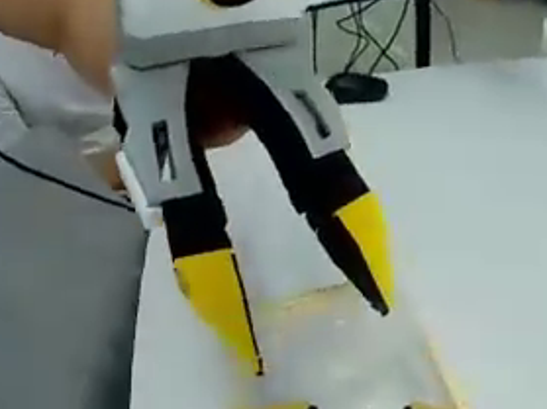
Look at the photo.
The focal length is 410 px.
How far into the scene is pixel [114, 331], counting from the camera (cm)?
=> approx. 34.5 centimetres
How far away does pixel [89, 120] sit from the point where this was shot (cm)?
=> approx. 78.1 centimetres
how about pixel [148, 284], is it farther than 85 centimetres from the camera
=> no
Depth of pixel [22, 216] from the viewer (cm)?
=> approx. 31.9 centimetres
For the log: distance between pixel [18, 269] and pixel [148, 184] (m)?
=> approx. 0.219 metres
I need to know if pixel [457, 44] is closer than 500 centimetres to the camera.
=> yes
